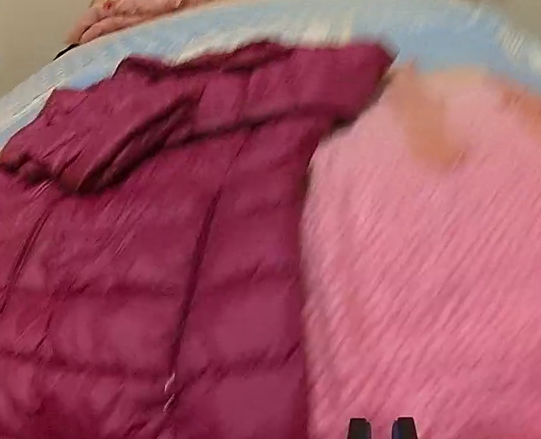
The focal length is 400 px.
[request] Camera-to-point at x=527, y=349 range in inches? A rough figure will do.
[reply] 5
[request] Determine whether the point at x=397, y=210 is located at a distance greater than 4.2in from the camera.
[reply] Yes
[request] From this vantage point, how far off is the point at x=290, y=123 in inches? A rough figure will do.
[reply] 12
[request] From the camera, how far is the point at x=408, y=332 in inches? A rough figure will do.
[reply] 6
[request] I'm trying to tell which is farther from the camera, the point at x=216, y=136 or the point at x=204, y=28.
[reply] point at x=204, y=28
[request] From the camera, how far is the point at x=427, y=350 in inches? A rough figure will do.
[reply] 6
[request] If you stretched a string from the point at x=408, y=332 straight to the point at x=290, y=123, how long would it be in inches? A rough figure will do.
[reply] 8
